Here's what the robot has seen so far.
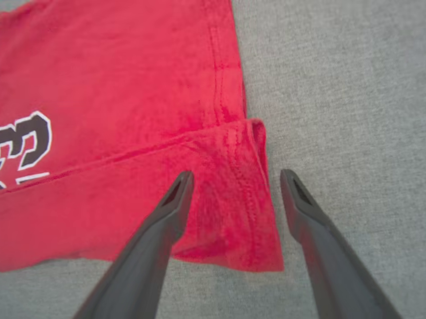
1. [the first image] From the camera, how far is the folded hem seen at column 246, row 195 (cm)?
Somewhere near 11.2 centimetres.
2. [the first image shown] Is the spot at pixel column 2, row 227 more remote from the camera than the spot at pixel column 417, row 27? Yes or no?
yes
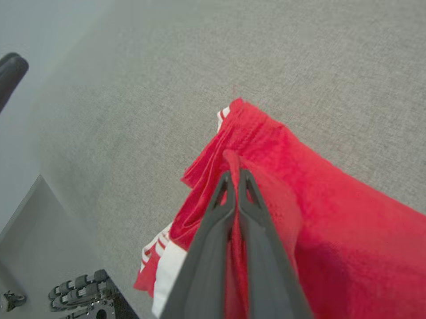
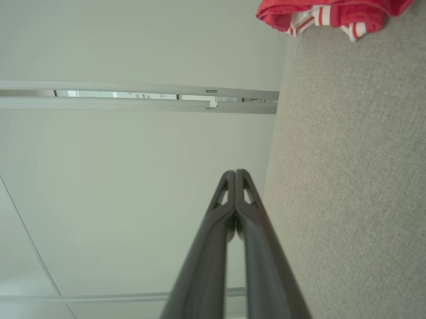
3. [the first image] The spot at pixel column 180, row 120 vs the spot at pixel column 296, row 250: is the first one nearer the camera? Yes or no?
no
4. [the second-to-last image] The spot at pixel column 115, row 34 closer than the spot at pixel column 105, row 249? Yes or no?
no
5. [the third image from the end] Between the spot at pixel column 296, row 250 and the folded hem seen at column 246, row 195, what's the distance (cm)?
Straight line: 4.2 centimetres.
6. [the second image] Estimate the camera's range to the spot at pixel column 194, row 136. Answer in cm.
Looks like 21.3 centimetres.
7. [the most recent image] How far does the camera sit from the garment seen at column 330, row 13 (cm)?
Looks like 17.6 centimetres.
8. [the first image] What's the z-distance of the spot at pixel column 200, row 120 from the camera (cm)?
Estimated at 13.4 centimetres.
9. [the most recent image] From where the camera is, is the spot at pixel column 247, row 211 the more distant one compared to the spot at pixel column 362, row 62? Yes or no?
no
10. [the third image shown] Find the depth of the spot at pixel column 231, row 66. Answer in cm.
Depth: 68.3 centimetres.
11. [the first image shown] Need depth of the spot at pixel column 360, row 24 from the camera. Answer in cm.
Roughly 12.3 centimetres from the viewpoint.
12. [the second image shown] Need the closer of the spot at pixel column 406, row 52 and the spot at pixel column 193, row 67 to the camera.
Closer: the spot at pixel column 406, row 52
